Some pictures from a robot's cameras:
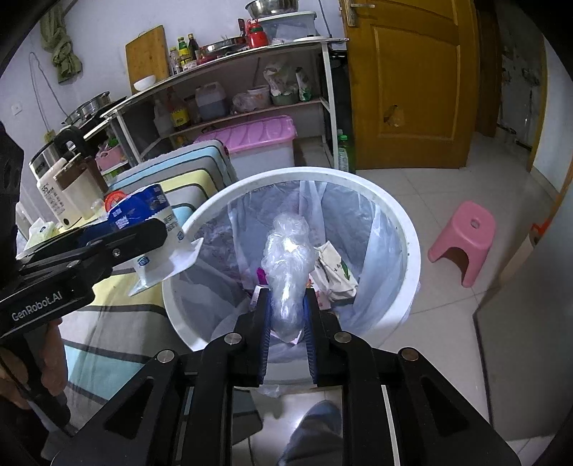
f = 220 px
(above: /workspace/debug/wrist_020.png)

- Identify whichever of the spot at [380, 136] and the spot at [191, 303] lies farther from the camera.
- the spot at [380, 136]
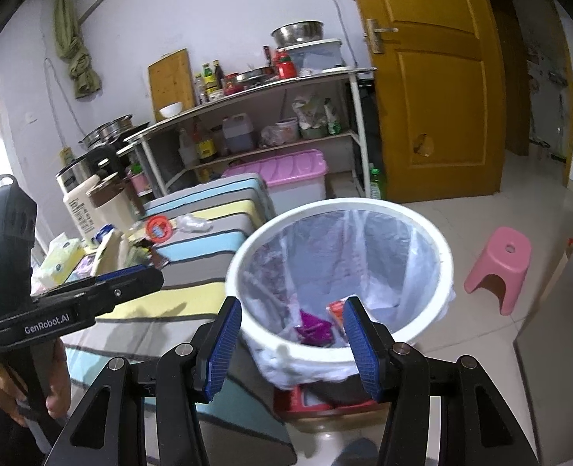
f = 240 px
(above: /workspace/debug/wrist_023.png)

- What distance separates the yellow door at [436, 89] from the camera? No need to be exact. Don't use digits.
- eighty-three centimetres
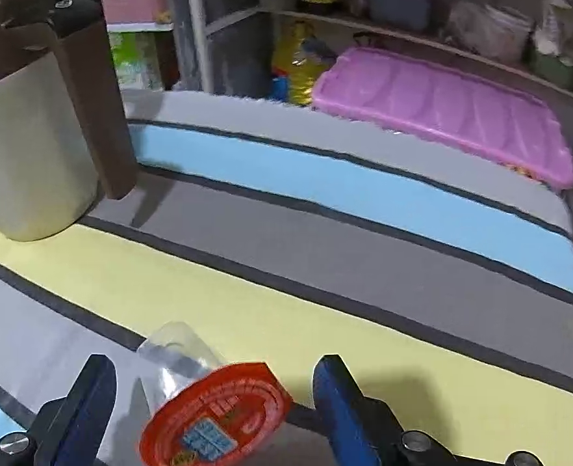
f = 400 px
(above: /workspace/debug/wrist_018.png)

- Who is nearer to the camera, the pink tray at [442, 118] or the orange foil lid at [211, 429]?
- the orange foil lid
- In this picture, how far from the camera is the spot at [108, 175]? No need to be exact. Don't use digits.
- sixteen centimetres
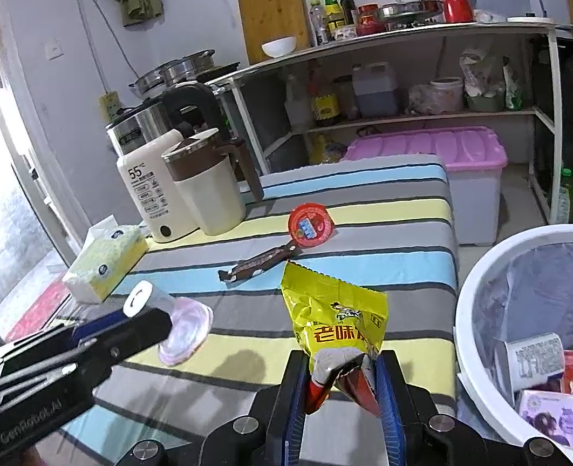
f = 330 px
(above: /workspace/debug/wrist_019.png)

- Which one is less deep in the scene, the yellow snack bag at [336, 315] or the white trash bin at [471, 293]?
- the yellow snack bag
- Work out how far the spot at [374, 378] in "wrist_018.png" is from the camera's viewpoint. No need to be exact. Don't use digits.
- fourteen centimetres
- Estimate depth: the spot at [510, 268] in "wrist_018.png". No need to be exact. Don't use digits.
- eighteen centimetres
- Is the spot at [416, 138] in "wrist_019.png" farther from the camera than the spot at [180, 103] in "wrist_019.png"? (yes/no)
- yes
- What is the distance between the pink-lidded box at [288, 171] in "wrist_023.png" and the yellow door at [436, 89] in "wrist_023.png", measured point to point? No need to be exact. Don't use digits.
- eighty-five centimetres
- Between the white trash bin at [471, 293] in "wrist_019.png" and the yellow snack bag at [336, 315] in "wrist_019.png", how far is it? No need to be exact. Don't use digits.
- fifteen centimetres
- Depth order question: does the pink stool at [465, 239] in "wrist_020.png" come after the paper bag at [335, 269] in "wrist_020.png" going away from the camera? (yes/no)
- yes
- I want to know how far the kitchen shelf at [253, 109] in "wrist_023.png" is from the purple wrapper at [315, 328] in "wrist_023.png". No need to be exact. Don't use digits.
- one hundred thirty-one centimetres
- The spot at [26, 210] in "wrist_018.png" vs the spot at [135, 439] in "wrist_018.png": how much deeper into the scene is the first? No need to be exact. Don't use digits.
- five centimetres
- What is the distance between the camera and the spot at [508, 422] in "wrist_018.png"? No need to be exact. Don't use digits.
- thirteen centimetres
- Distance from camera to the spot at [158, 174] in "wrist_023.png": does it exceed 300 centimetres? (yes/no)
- no
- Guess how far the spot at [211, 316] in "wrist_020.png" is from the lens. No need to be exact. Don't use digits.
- twenty-one centimetres
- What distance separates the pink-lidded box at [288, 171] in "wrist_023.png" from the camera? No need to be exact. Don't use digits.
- one hundred four centimetres
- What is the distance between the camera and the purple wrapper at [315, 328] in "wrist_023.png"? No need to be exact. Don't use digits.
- thirty-one centimetres
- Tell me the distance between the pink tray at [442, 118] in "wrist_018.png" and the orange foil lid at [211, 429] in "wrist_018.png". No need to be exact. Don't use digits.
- seventy-one centimetres
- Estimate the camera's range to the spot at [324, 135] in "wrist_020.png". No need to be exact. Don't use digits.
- one hundred twenty-nine centimetres
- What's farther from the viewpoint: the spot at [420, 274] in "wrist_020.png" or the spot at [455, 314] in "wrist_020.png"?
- the spot at [420, 274] in "wrist_020.png"
